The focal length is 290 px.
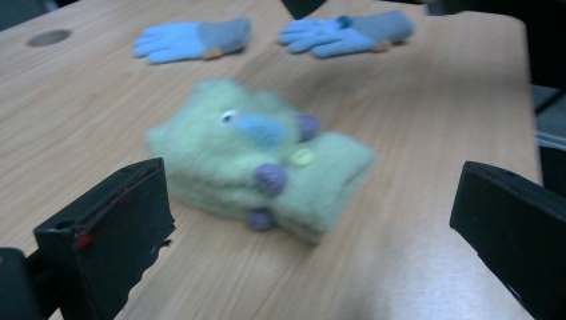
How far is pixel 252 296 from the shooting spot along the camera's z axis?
140 millimetres

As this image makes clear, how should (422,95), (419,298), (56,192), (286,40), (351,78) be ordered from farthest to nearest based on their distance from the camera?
(286,40) > (351,78) > (422,95) > (56,192) > (419,298)

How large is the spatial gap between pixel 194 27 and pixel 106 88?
0.393 ft

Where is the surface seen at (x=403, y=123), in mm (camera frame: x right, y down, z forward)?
(92, -28, 221)

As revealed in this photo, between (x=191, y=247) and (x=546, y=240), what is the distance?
0.147 metres

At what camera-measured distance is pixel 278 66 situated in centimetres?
28.7

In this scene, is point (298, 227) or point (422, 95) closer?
point (298, 227)

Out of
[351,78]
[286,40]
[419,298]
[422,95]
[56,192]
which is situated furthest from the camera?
[286,40]

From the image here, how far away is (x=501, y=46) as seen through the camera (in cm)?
29.9

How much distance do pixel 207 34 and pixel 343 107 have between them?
179 millimetres

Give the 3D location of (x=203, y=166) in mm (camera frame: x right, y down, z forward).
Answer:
(-41, 3, 148)

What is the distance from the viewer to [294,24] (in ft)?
1.087

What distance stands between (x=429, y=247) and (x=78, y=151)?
0.246 metres

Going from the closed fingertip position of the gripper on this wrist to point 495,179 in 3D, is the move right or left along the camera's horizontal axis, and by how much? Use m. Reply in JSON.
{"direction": "right", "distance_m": 0.050}

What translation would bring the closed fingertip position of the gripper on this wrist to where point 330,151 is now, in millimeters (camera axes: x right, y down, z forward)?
(16, -12, 41)

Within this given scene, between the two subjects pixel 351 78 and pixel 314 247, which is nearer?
pixel 314 247

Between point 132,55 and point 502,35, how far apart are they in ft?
1.337

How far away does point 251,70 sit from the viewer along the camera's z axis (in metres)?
0.284

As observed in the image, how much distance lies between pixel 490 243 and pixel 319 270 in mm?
84

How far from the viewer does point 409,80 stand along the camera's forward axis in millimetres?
260

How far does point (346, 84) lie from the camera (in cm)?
26.0

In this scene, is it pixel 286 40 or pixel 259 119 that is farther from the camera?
pixel 286 40

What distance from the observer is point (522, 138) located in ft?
0.676

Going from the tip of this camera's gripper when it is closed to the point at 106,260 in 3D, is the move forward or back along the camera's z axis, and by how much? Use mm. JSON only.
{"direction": "back", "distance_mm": 59}

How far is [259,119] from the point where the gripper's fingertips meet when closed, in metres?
0.052

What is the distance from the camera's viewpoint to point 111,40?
34.7cm

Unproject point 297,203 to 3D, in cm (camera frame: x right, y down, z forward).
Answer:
(0.7, 2.2, 14.6)
